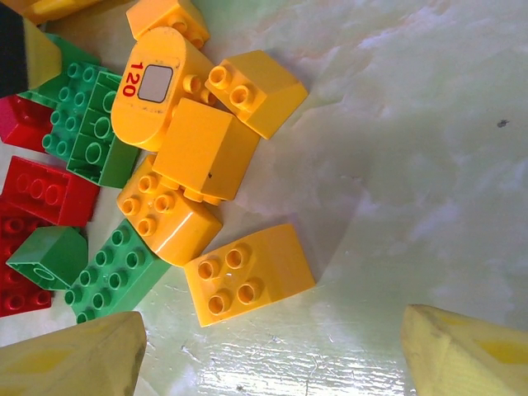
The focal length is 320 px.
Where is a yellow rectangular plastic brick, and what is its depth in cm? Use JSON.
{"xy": [259, 270], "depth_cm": 14.2}
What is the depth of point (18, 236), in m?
0.21
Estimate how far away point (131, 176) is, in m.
0.18
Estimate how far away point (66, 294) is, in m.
0.18
